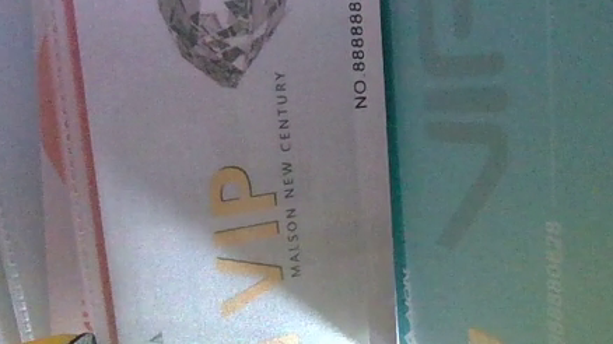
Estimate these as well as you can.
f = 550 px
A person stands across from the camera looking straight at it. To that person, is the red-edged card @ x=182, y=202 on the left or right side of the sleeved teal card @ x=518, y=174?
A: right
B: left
A: right
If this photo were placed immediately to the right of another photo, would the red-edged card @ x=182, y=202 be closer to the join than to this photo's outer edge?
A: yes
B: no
A: yes
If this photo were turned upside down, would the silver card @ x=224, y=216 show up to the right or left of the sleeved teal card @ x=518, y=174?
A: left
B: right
B: right
